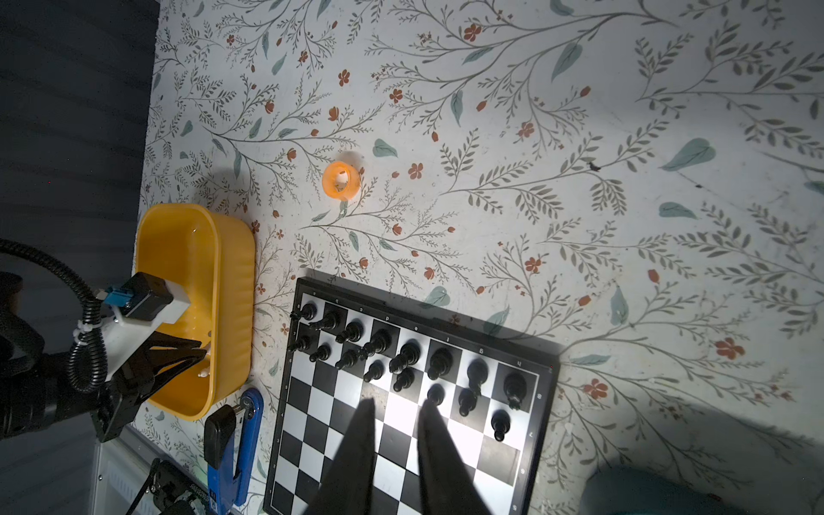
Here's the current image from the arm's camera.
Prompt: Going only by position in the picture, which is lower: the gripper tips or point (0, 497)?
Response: point (0, 497)

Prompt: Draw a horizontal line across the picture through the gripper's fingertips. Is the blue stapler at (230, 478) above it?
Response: no

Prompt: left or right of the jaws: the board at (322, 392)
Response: left

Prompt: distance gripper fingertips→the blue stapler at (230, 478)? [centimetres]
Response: 41.8 cm

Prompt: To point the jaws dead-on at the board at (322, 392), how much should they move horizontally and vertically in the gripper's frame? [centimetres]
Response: left: 8.3 cm; down: 19.5 cm

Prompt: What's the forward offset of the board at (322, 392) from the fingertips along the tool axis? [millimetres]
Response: 165 mm

